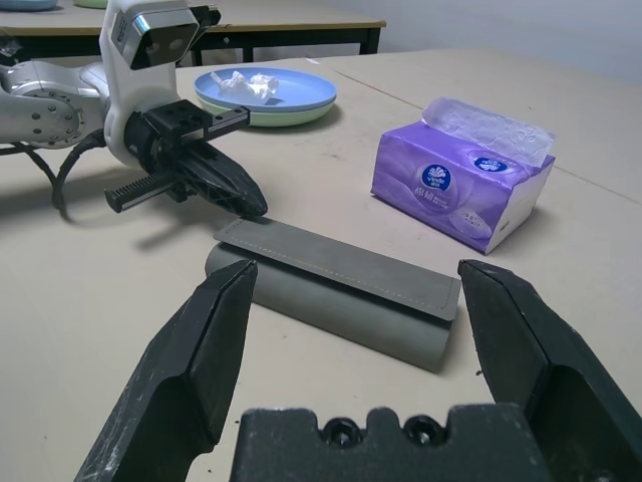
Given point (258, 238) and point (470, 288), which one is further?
point (258, 238)

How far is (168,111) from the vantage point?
11.23 inches

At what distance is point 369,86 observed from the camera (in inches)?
28.45

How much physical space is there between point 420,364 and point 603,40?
4.089 feet

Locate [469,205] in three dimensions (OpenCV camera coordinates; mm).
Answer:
(119, -28, 309)

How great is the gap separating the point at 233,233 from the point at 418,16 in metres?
1.600

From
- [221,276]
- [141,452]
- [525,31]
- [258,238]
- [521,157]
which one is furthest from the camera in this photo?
[525,31]

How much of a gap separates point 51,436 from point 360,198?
0.289 meters

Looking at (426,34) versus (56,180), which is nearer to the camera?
(56,180)

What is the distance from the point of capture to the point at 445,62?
3.178 feet

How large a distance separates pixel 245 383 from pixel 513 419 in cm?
16.8

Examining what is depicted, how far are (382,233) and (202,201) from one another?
16.1 cm

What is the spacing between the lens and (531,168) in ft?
1.005

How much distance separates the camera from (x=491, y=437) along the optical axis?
0.060 metres

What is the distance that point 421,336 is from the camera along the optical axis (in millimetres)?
219

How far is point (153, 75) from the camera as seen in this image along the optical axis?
28.1 cm

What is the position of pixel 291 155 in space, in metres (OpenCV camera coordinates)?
(-0.028, -0.097, 0.449)

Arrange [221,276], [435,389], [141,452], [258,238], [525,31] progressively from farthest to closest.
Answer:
[525,31] → [258,238] → [435,389] → [221,276] → [141,452]

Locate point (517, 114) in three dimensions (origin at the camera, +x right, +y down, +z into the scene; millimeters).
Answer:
(327, -205, 645)

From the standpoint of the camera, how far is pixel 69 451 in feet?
0.572

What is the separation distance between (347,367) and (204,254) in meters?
0.136

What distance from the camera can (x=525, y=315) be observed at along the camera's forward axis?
0.297 feet
